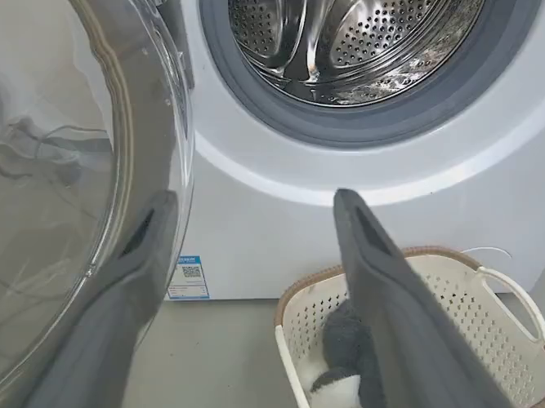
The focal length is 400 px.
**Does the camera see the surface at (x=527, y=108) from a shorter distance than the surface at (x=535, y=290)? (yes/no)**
Yes.

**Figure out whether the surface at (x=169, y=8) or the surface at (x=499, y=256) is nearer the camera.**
surface at (x=169, y=8)

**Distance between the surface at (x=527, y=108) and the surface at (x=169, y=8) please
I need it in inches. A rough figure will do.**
16

